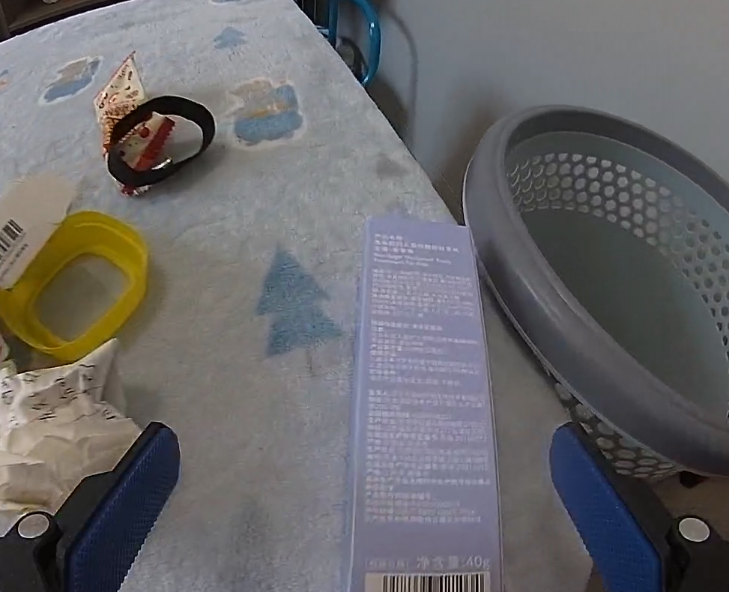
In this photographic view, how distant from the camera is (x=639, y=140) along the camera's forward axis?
0.297 meters

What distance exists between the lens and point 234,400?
0.167m

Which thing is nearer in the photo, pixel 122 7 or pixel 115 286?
pixel 115 286

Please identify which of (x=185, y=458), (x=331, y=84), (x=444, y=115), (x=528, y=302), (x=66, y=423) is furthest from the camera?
(x=444, y=115)

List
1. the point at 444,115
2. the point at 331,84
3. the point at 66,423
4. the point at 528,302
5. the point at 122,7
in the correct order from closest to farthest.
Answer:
the point at 66,423 < the point at 528,302 < the point at 331,84 < the point at 122,7 < the point at 444,115

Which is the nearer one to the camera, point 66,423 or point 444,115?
point 66,423

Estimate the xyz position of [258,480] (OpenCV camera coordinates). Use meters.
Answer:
(-0.037, 0.064, 0.149)

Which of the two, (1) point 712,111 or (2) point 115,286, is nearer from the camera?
(2) point 115,286

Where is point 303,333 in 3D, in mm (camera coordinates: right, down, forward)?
(-25, 15, 187)

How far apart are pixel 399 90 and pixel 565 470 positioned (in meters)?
0.998

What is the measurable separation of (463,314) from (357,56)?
44.68 inches

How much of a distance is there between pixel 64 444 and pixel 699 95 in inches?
20.80

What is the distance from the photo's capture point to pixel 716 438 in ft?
0.455

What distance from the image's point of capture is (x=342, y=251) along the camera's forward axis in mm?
216

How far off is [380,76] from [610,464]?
1.112 m

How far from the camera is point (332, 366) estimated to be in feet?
0.588

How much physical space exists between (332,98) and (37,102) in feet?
0.837

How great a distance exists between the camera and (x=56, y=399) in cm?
12.1

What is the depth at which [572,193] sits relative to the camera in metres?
0.338

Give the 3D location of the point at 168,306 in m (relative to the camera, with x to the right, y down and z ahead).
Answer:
(-0.085, 0.004, 0.188)

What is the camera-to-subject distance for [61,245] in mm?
190

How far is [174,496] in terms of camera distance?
14.1 cm

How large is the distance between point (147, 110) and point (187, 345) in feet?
0.458
